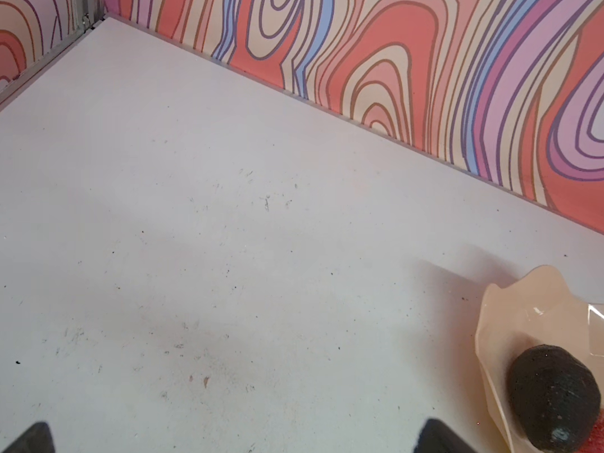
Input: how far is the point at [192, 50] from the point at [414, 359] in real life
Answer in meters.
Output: About 0.503 m, straight-line.
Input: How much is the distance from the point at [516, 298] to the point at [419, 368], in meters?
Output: 0.124 m
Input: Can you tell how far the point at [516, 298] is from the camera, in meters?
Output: Looks like 0.430 m.
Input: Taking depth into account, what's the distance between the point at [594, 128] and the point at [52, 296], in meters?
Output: roughly 0.694 m
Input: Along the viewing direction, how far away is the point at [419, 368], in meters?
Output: Its depth is about 0.390 m.
